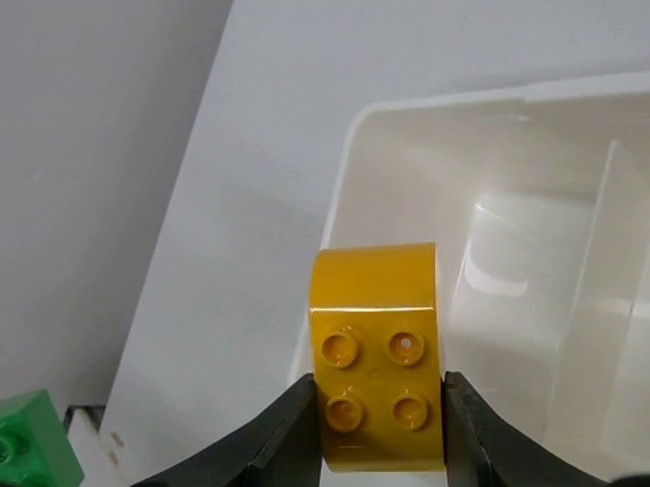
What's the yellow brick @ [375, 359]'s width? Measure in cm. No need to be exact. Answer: About 3 cm
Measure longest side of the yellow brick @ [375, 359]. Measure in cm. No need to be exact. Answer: About 6 cm
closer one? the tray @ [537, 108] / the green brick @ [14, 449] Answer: The green brick
